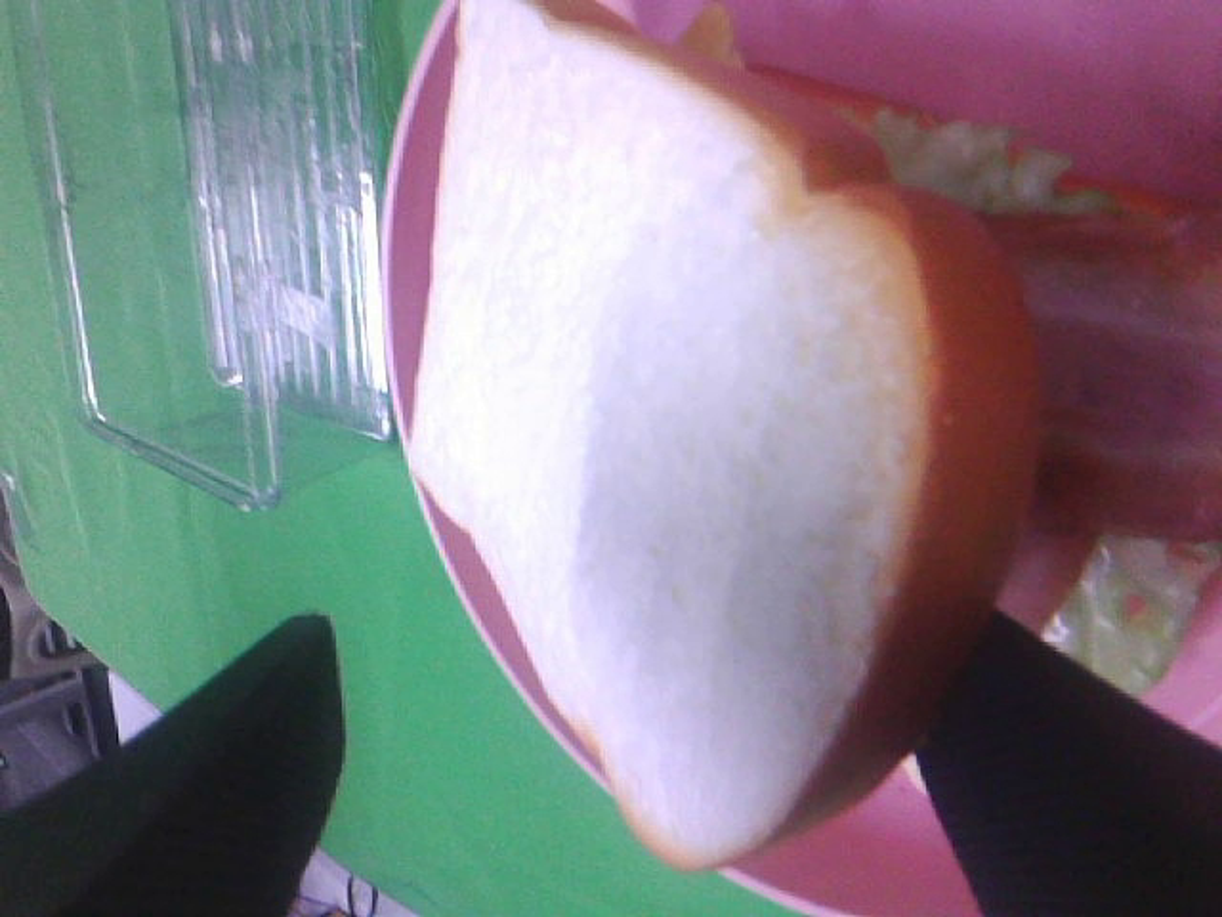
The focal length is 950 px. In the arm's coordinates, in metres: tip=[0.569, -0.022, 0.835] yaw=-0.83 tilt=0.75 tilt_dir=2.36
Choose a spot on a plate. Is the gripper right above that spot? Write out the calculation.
Plate: pixel (881, 858)
Spot straight below the gripper: (931, 454)
Error right in the image ~ 0.014 m (as if seen from straight overhead; perspective puts the point's pixel left of the landing spot)
Error up in the image ~ -0.072 m
Image right, in the arm's axes = (cos(yaw), sin(yaw)) = (cos(-0.83), sin(-0.83)) = (0.675, -0.738)
Image up, in the arm's axes = (-sin(yaw), cos(yaw)) = (0.738, 0.675)
Move = error right * image right + error up * image up = 0.014 * (0.675, -0.738) + (-0.072) * (0.738, 0.675) = (-0.044, -0.059) m
Goal = tip + move = (0.569, -0.022) + (-0.044, -0.059) = (0.525, -0.081) m
Length of the move = sqrt((-0.044)**2 + (-0.059)**2) = 0.074 m
Lined up (within 0.02 m)? 0.074 >= 0.02, so no
